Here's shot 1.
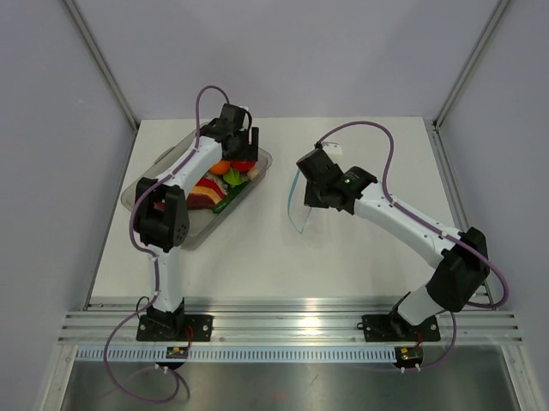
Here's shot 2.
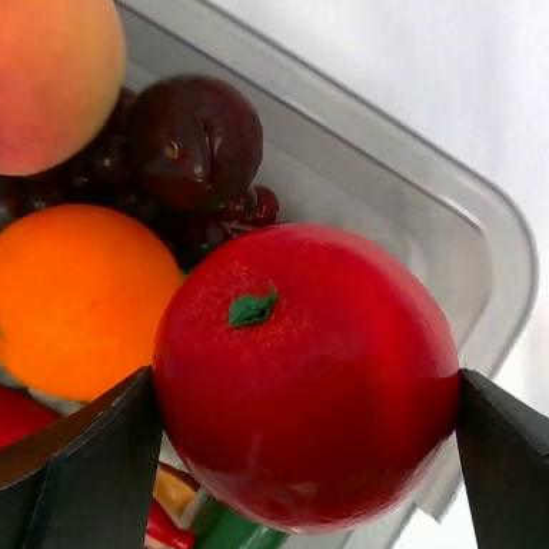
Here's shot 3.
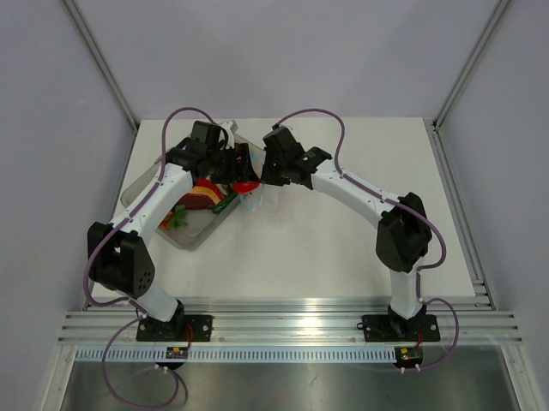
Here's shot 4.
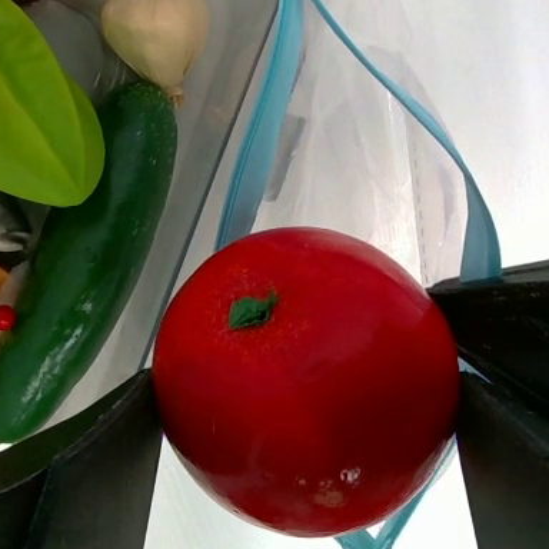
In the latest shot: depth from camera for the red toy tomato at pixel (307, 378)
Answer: 11.3 cm.
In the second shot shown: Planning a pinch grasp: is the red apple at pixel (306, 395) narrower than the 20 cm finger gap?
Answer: Yep.
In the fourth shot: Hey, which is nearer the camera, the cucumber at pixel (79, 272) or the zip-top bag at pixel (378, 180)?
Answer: The cucumber.
